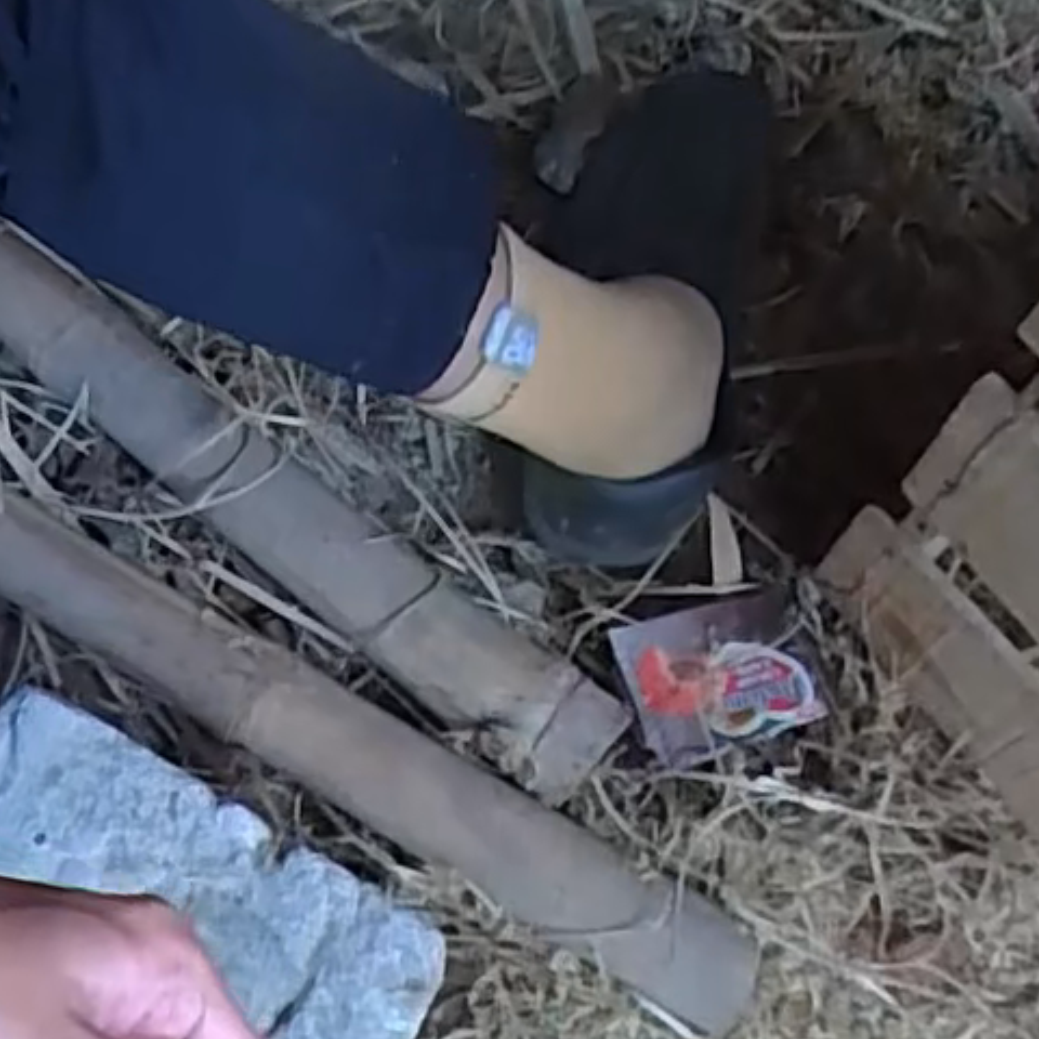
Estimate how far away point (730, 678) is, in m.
0.569
